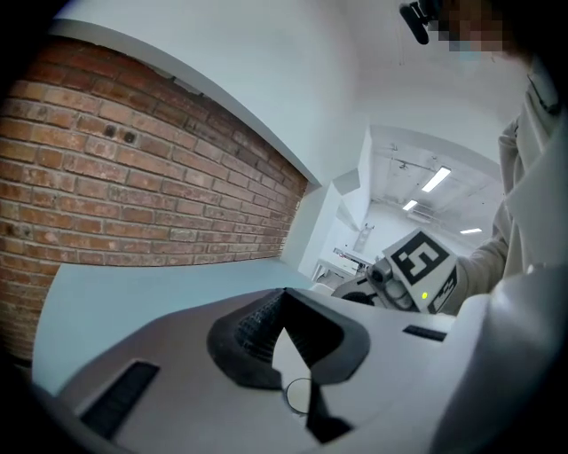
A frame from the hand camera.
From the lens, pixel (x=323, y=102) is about 64.6 centimeters away.
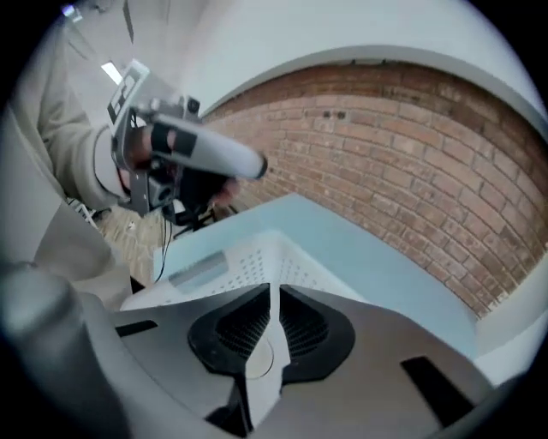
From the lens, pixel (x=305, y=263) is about 17.3 centimeters away.
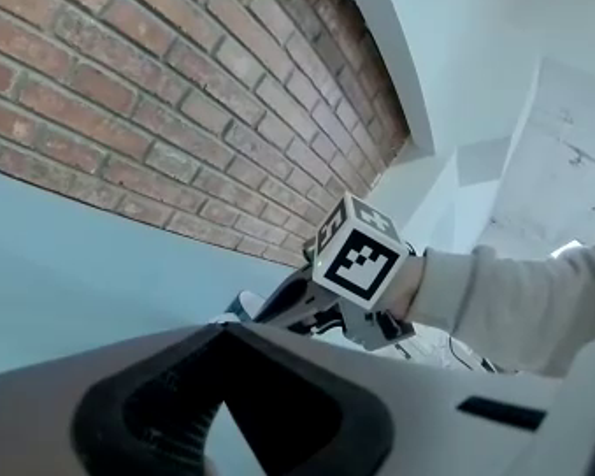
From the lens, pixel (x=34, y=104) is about 23.3 centimeters away.
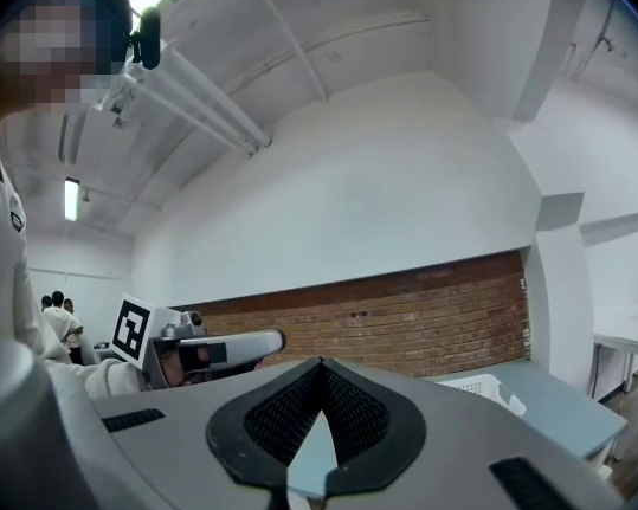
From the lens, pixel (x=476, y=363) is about 74.7 centimeters away.
